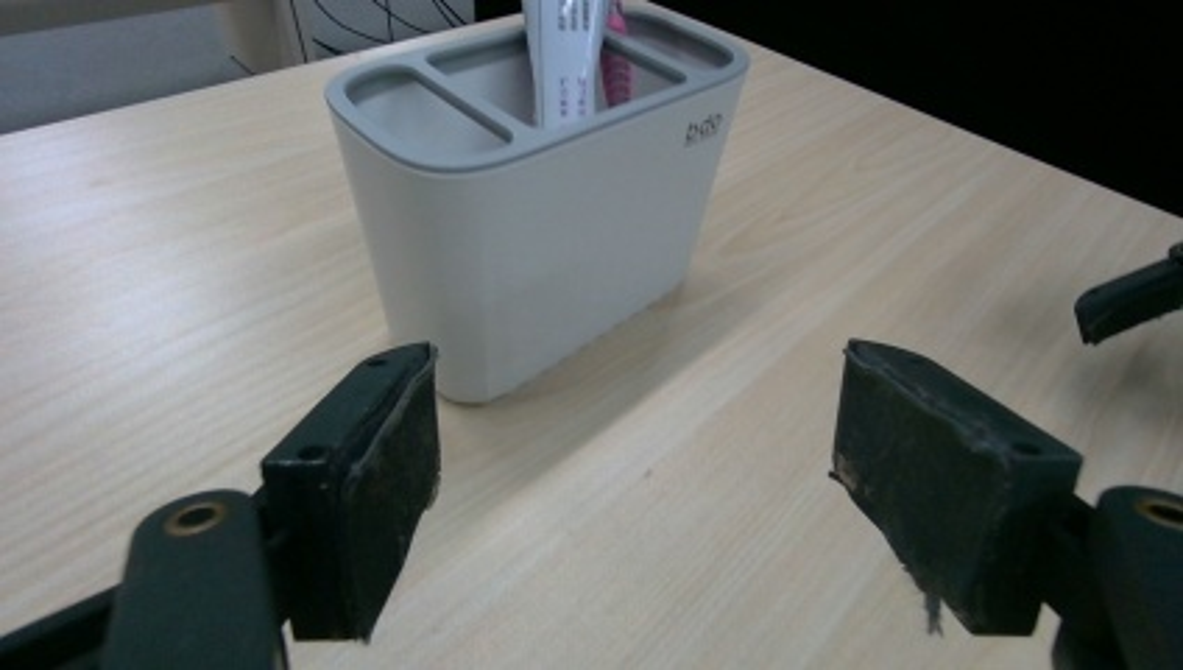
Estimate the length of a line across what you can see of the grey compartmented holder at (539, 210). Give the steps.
True span ≈ 14.2 cm
Opposite edges: (369, 253), (731, 113)
Span in pixels = √((731 − 369)² + (253 − 113)²) = 388 px
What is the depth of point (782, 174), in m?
0.40
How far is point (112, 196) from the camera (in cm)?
32.0
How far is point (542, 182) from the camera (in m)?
0.18
